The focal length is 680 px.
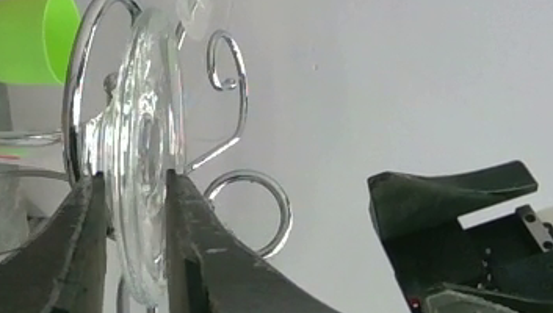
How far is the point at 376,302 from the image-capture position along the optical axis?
91.4 centimetres

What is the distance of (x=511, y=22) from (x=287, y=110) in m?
0.259

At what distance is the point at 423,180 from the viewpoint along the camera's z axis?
0.425m

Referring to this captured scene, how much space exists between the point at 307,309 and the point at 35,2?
1.655 ft

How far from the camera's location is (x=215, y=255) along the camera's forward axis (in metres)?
0.097

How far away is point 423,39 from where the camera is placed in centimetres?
79.3

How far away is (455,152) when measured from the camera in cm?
83.7

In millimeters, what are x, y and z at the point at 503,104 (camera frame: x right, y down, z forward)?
(246, -61, 814)

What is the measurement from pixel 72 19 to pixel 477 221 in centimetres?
35.9

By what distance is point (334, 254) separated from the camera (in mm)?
894

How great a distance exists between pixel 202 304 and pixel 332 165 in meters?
0.776

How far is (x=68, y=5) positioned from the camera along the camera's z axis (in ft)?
1.839

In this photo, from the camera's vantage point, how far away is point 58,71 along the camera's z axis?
541 mm

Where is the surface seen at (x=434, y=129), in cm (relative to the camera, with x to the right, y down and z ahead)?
(17.6, -3.4, 82.9)

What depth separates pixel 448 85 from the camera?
81.0 centimetres

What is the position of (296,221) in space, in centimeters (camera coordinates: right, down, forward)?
(2.0, 8.0, 88.3)

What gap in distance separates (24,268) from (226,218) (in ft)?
2.630
